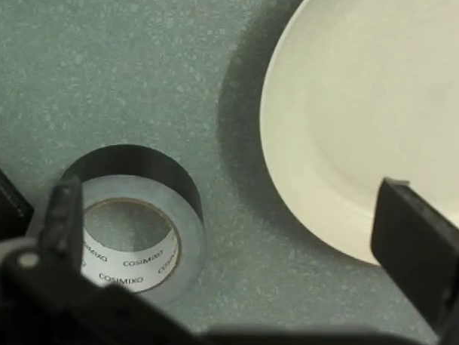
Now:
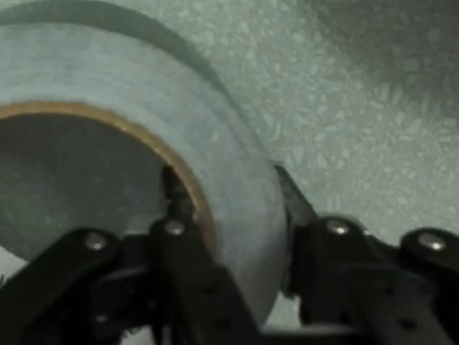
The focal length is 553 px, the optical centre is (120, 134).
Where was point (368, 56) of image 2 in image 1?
[256, 206]
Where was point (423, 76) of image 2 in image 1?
[278, 218]
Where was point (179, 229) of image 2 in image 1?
on the gripper
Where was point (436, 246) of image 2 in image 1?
on the gripper
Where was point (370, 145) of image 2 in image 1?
[252, 241]
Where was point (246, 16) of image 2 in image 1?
[209, 181]
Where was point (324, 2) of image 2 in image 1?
[242, 182]
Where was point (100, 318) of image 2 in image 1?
on the gripper
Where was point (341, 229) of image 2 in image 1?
on the gripper
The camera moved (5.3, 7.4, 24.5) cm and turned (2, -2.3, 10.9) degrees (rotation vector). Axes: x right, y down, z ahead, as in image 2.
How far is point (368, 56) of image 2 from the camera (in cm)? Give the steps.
Match in image 1: (256, 206)
Lens distortion: small
Without the rotation = (256, 206) rotated by (-2, 2.3, -10.9) degrees = (294, 197)
Shift in y = 197 - 56 = 141 px
Pixels from centre = 197 - 134 = 63 px
Depth = (focal length × move down - pixels from centre × move ahead) / shift = (553 × 7.4 - 63 × 24.5) / 141 = (4092.2 - 1543.5) / 141 = 2548.7 / 141 = 18.1 cm
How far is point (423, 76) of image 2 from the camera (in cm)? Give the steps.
Match in image 1: (278, 218)
Lens distortion: small
Without the rotation = (278, 218) rotated by (-2, 2.3, -10.9) degrees = (318, 205)
Shift in y = 205 - 76 = 129 px
Pixels from centre = 205 - 134 = 71 px
Depth = (focal length × move down - pixels from centre × move ahead) / shift = (553 × 7.4 - 71 × 24.5) / 129 = (4092.2 - 1739.5) / 129 = 2352.7 / 129 = 18.2 cm
